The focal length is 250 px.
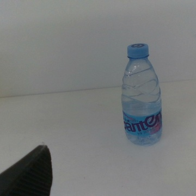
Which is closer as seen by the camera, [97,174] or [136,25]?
[97,174]

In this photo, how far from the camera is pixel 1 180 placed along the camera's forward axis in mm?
85

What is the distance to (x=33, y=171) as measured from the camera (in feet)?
0.317

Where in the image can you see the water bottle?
(141,98)

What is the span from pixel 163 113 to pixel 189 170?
6.39 inches

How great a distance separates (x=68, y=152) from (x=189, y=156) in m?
0.197

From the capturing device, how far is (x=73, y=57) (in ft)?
2.048

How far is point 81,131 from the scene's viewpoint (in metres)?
0.474

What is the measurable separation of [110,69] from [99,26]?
112 millimetres

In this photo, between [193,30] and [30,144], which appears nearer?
[30,144]

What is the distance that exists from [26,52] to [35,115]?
0.560 ft

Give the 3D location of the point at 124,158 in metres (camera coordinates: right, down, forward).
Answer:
(0.042, 0.096, 0.390)

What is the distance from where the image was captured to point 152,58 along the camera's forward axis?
607 mm

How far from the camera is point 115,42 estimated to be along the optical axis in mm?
595

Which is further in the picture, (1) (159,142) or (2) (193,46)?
(2) (193,46)

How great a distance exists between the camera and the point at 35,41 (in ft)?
2.005

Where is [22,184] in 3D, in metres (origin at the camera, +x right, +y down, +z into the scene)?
(-0.026, 0.030, 0.087)

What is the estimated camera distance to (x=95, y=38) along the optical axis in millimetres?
595
